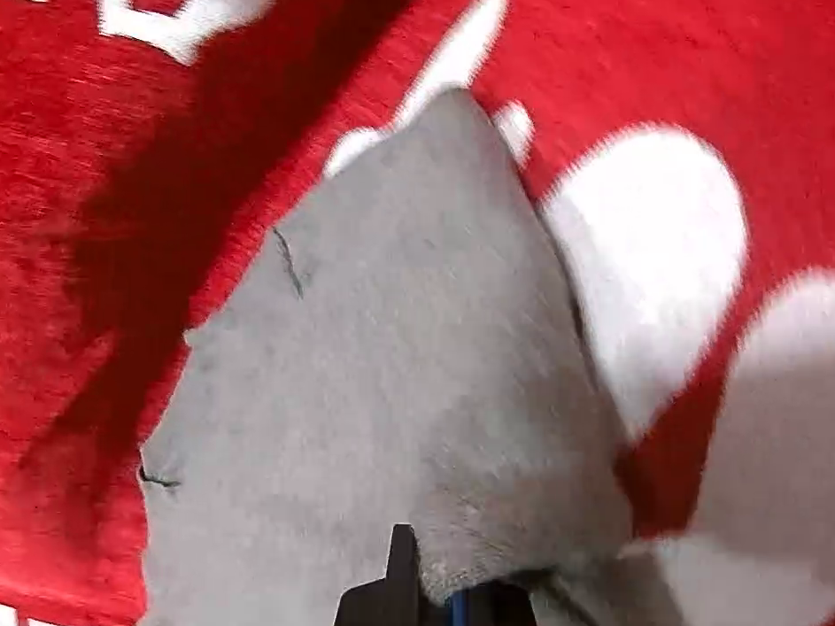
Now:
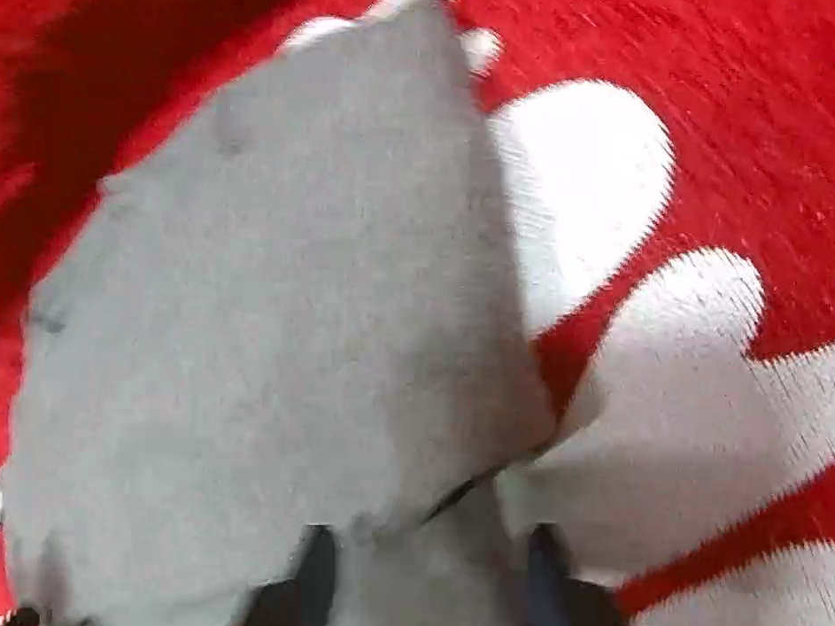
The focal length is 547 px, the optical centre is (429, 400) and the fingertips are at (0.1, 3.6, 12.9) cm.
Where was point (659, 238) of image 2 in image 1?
[751, 277]
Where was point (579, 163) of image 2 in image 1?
[650, 221]
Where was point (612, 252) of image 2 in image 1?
[709, 306]
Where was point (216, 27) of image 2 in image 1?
[253, 167]
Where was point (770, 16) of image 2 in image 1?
[778, 0]
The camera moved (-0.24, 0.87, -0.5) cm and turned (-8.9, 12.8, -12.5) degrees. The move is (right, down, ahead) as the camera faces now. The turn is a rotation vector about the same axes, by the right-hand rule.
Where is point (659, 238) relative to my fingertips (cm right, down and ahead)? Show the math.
Same point in image 1: (751, 277)
Lens distortion: too large to triangulate
Depth by eye ≈ 12.5 cm
Right of the camera ≈ 5.8 cm
Down from the camera ≈ -4.1 cm
Offset = (right, down, depth) − fingertips = (5.8, -4.1, 12.5) − (0.1, 3.6, 12.9) = (5.7, -7.7, -0.4) cm
If I closed now, would that point be between the fingertips? no
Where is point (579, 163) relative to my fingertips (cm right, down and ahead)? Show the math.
Same point in image 1: (650, 221)
Lens distortion: too large to triangulate
Depth by eye ≈ 13.5 cm
Right of the camera ≈ 4.1 cm
Down from the camera ≈ -6.5 cm
Offset = (right, down, depth) − fingertips = (4.1, -6.5, 13.5) − (0.1, 3.6, 12.9) = (4.0, -10.1, 0.6) cm
If I closed now, would that point be between the fingertips? no
